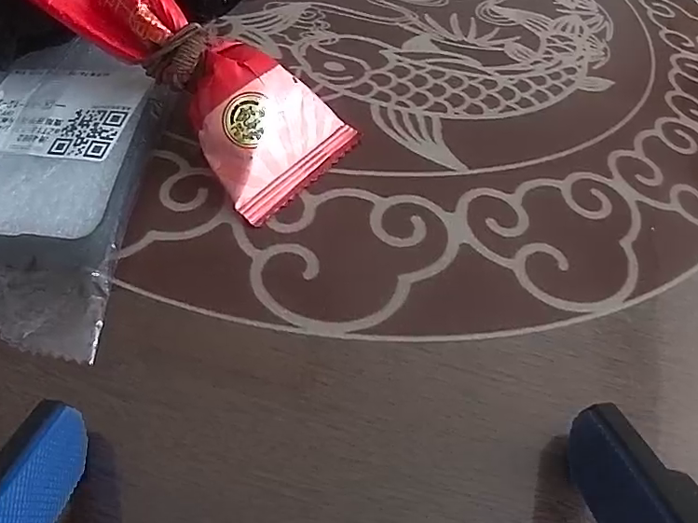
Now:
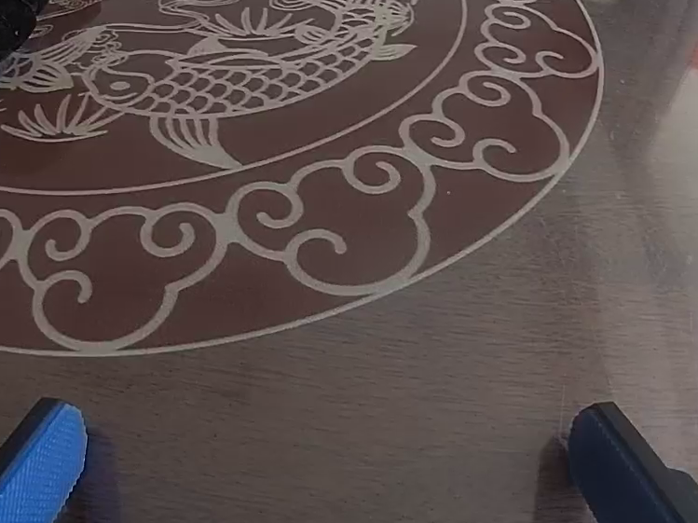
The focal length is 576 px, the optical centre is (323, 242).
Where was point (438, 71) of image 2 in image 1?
[636, 111]
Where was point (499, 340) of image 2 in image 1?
[692, 371]
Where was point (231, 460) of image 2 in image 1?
[461, 455]
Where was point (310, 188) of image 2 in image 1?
[534, 203]
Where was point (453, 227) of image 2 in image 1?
[654, 263]
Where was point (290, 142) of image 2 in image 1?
[511, 154]
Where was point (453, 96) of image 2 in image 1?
[651, 138]
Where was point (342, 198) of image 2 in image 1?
[563, 217]
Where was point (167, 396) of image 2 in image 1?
[400, 386]
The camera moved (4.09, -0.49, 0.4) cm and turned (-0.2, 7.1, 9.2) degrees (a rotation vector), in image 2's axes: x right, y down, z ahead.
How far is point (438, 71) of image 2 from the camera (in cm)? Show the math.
In image 1: (636, 111)
Lens distortion: too large to triangulate
Depth by eye ≈ 18.9 cm
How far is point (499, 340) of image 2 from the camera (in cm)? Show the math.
In image 1: (692, 371)
Lens distortion: too large to triangulate
Depth by eye ≈ 12.9 cm
